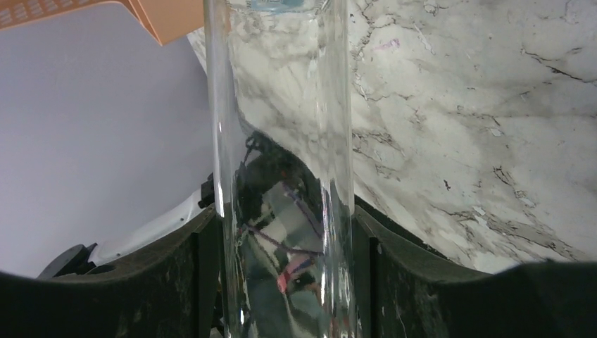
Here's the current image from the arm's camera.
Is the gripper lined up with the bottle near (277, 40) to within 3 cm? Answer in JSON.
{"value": false}
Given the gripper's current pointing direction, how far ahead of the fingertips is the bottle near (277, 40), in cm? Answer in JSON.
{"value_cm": 4.2}
